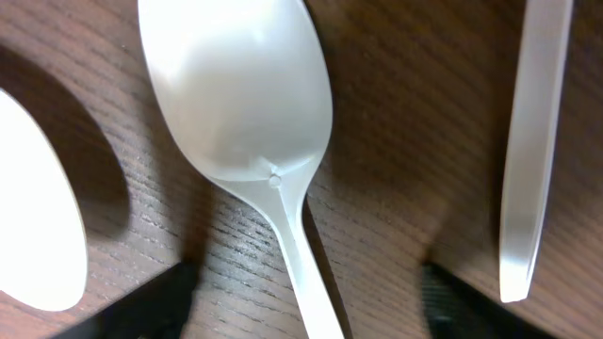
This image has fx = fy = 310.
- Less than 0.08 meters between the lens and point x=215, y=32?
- Yes
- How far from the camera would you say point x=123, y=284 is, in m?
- Around 0.097 meters
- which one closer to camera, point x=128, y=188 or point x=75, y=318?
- Point x=128, y=188
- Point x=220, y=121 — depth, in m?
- Around 0.072 meters
